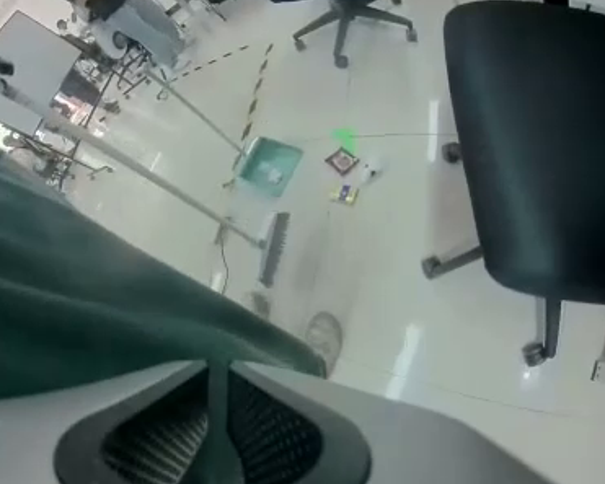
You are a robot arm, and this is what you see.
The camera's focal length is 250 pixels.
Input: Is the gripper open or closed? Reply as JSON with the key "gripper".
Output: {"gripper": "closed"}
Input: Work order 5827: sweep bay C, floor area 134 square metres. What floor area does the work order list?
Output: 134 square metres
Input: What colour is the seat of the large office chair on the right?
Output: The chair seat is black.
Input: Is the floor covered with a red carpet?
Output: No, the floor is a smooth, pale, shiny surface.
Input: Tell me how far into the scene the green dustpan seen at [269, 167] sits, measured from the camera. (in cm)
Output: 110.0 cm.
